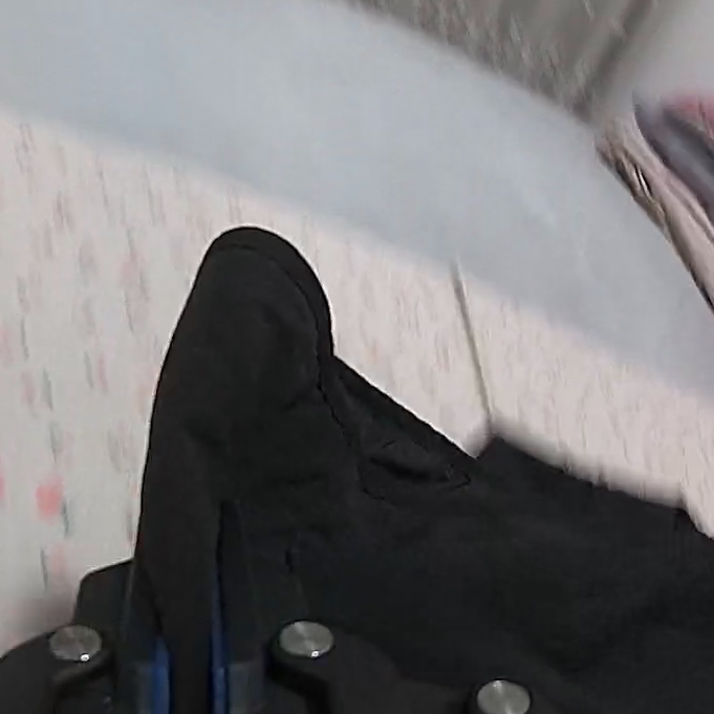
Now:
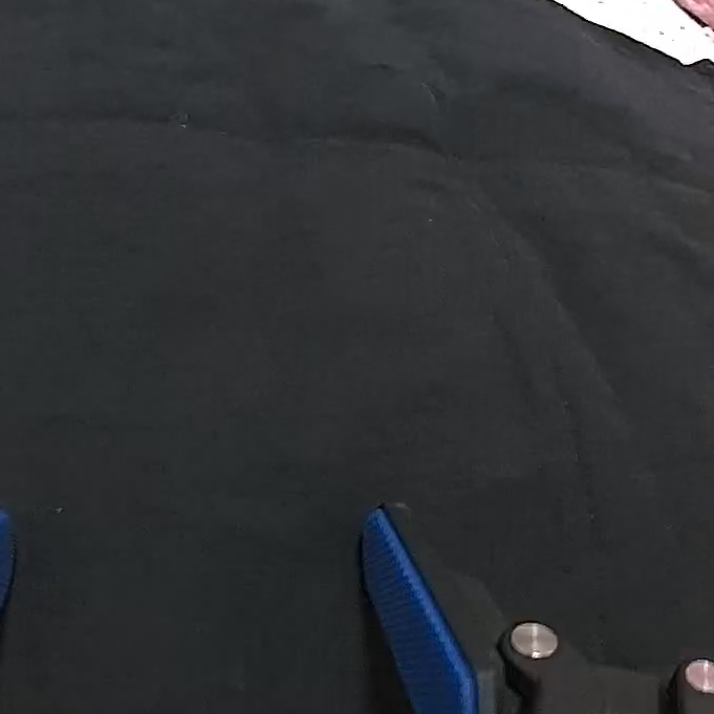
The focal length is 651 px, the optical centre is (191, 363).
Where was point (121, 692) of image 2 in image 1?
out of view
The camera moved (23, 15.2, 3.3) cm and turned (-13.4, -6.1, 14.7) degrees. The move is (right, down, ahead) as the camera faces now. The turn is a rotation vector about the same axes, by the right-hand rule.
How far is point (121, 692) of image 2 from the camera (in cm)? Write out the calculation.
In image 1: out of view, so can't triangulate
Depth by eye ≈ 10.9 cm
